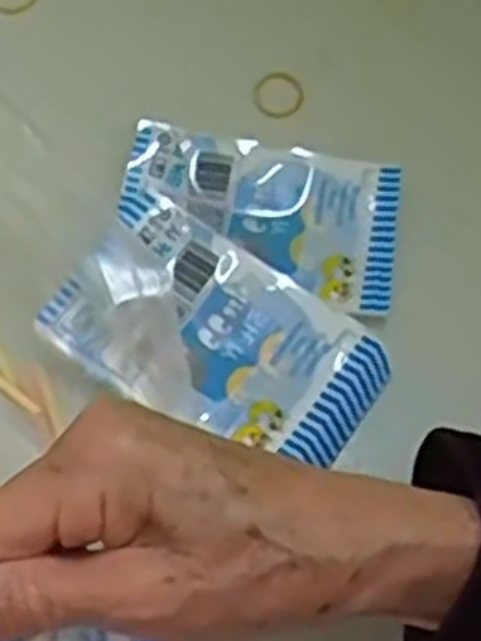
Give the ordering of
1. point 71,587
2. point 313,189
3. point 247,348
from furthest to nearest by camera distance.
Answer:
1. point 313,189
2. point 247,348
3. point 71,587

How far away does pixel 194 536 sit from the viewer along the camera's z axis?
10.72 inches

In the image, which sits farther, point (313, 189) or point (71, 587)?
point (313, 189)

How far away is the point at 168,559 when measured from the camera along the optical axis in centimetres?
27.3

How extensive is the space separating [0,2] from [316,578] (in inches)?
12.18

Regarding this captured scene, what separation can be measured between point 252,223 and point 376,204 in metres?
0.049

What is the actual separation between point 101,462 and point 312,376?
13.0 centimetres

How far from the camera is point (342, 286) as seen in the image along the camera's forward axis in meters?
0.418

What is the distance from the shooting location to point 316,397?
1.254 ft

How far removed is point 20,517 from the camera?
0.279m

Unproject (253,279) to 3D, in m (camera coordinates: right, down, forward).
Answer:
(0.005, -0.015, 0.400)

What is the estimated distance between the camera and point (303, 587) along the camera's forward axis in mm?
276

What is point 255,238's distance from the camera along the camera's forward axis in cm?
43.1

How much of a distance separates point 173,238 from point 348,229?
0.229ft

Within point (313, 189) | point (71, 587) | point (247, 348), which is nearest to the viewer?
point (71, 587)

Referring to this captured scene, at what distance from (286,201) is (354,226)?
0.096 ft

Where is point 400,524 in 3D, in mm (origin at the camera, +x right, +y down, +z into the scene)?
(42, 53, 290)

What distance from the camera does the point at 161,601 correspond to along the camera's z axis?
0.891 ft

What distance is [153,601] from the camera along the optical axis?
27.2 centimetres

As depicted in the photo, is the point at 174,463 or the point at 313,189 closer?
the point at 174,463

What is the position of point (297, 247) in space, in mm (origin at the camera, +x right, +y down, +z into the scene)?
(22, -28, 429)

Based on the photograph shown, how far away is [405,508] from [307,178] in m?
0.172
